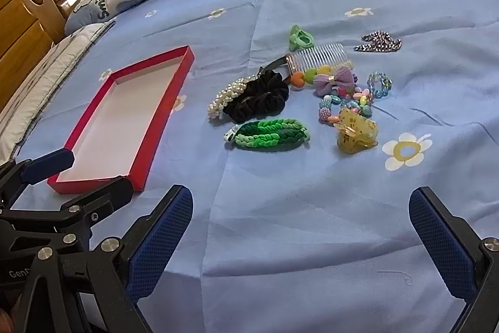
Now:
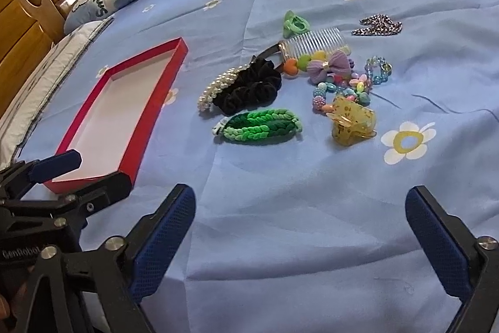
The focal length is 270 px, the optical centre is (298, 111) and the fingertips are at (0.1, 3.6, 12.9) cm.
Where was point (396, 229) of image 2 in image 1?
[397, 227]
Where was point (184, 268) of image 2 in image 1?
[200, 266]
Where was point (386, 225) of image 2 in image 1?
[388, 224]
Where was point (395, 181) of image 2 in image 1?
[395, 186]
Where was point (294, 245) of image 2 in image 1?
[303, 242]
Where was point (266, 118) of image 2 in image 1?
[276, 127]
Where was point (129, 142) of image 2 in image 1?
[140, 146]
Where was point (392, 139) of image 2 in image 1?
[392, 148]
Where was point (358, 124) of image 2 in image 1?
[362, 134]
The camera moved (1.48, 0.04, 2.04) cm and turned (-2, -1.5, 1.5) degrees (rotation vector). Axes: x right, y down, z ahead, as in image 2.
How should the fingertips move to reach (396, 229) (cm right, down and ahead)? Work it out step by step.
Match in image 1: (397, 227)
Lens distortion: too large to triangulate
Estimated depth ≈ 15.6 cm
Right of the camera ≈ 6.3 cm
Down from the camera ≈ 7.6 cm
Offset = (right, down, depth) − fingertips = (6.3, 7.6, 15.6) − (0.1, 3.6, 12.9) = (6.2, 4.0, 2.7) cm
Between the fingers? no
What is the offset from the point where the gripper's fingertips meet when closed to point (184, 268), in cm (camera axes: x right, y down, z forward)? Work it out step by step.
Match in image 1: (200, 266)
Lens distortion: too large to triangulate
Estimated depth ≈ 17.0 cm
Right of the camera ≈ -8.9 cm
Down from the camera ≈ 12.2 cm
Offset = (right, down, depth) − fingertips = (-8.9, 12.2, 17.0) − (0.1, 3.6, 12.9) = (-9.0, 8.6, 4.1) cm
Between the fingers? no
